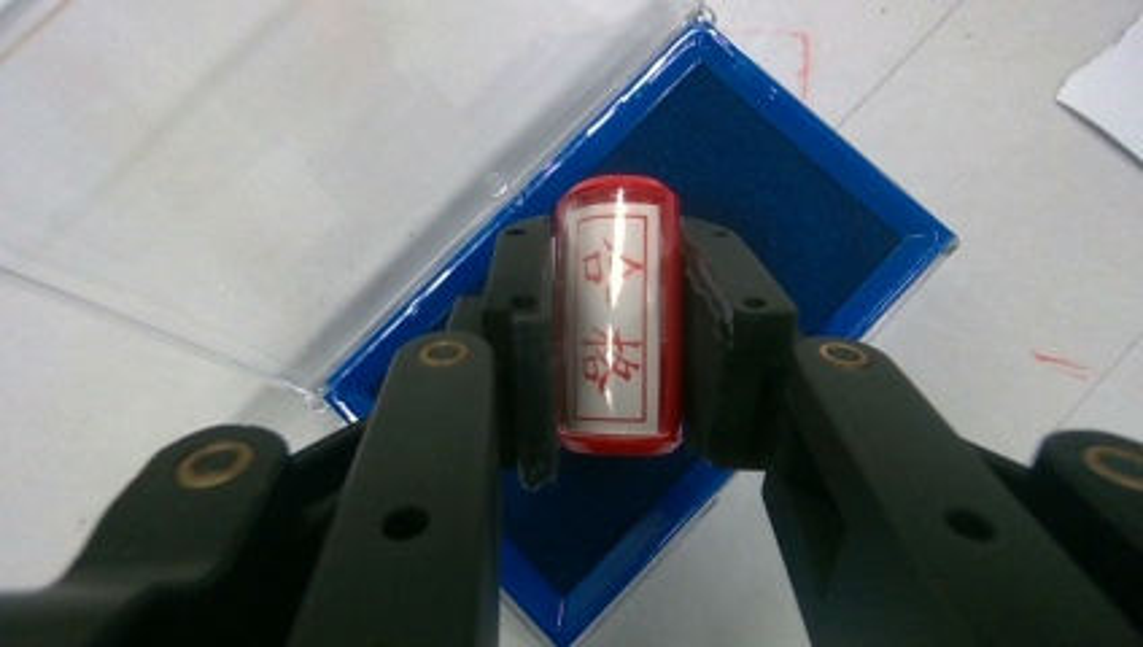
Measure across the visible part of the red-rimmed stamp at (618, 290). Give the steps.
Physical size ≈ 4.8 cm
Opposite edges: (618, 176), (618, 454)
Apparent size = 454 - 176 = 278 px
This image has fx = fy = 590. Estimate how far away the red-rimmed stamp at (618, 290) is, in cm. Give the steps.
Distance from the camera = focal length × physical size / apparent size = 590 × 4.8 / 278 = 10.2 cm
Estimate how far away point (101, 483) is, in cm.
15.4
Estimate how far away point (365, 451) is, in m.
0.06
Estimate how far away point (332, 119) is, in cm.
16.4
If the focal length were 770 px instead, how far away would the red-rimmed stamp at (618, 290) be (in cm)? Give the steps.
Distance from the camera = focal length × physical size / apparent size = 770 × 4.8 / 278 = 13.3 cm
